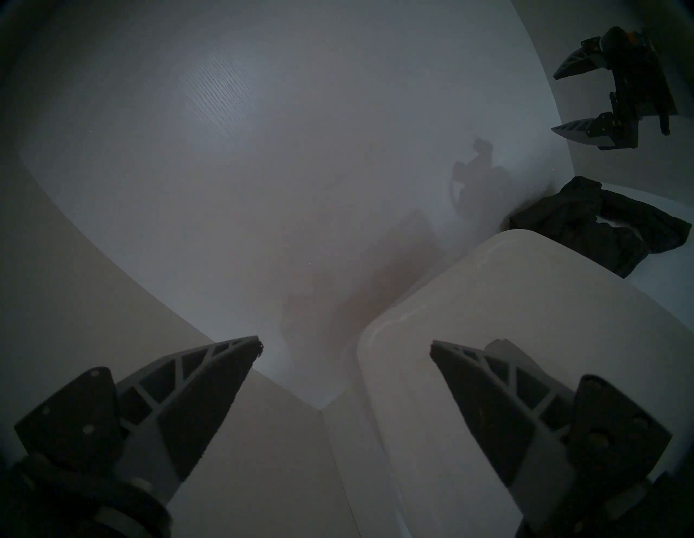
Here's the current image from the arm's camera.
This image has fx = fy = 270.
Estimate the camera's range to the point at x=525, y=90. Answer: 51.0 centimetres
What distance separates the point at x=148, y=349 from the point at x=103, y=223? Answer: 21.5 centimetres
Guess how far the point at x=148, y=349 is from the lens. Answer: 33.6 centimetres
Identify whichever of the point at x=390, y=280 and the point at x=103, y=223 lies farther from the camera. Answer: The point at x=390, y=280
